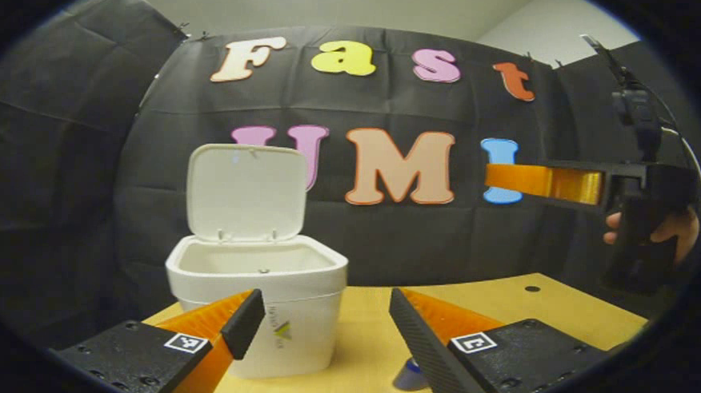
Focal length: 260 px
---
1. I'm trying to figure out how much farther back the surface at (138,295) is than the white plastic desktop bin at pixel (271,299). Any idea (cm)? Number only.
39.3
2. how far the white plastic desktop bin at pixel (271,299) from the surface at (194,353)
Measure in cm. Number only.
19.9
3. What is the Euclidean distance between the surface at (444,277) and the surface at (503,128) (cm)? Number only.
60.9
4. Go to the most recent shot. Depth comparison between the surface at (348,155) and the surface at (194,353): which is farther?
surface at (348,155)
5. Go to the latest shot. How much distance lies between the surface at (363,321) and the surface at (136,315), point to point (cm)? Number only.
91.2
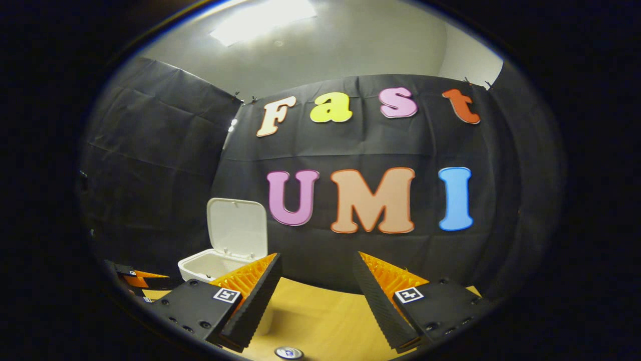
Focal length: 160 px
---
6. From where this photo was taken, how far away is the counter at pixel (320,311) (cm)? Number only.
45.5
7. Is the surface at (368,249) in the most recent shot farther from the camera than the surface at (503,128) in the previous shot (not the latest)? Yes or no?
No
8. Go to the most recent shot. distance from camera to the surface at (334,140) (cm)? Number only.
74.5
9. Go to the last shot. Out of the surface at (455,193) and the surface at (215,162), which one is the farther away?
surface at (215,162)
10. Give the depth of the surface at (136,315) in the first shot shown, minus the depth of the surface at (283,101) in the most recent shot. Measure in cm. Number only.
-34.5
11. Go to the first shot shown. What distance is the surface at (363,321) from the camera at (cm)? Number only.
52.4
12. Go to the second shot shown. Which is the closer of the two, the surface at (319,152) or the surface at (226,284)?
surface at (226,284)
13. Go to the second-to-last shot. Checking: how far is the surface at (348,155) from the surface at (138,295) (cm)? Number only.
99.4
